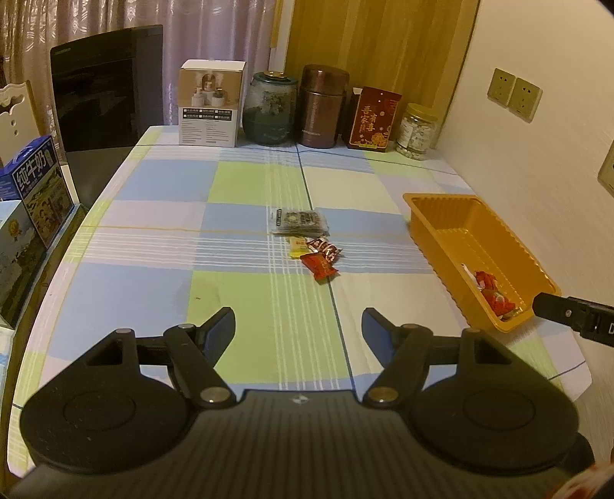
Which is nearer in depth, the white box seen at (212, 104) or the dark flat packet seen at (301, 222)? The dark flat packet.
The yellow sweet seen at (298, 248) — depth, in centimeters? 40.1 centimeters.
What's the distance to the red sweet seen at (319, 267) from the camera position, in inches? 14.8 inches.
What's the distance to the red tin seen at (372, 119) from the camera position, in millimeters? 643 millimeters.
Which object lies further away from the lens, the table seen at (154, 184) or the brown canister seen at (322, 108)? The brown canister.
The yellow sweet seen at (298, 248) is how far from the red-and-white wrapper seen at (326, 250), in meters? 0.039 meters.
